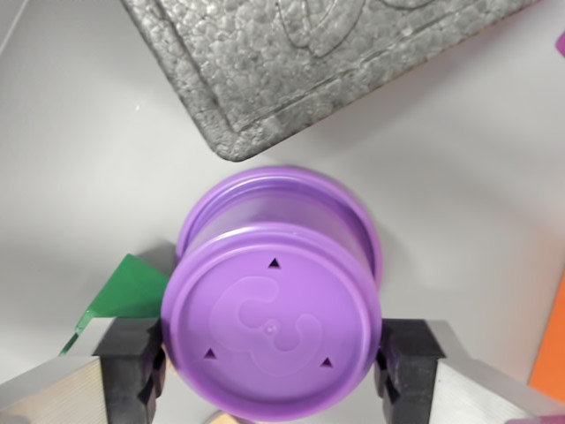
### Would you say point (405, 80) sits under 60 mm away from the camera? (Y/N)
N

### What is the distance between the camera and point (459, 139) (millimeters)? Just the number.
124

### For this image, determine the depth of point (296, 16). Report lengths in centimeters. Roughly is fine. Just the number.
9

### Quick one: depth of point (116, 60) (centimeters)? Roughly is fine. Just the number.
11

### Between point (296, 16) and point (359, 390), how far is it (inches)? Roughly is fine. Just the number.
5

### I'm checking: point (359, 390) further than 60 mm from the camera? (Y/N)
Y

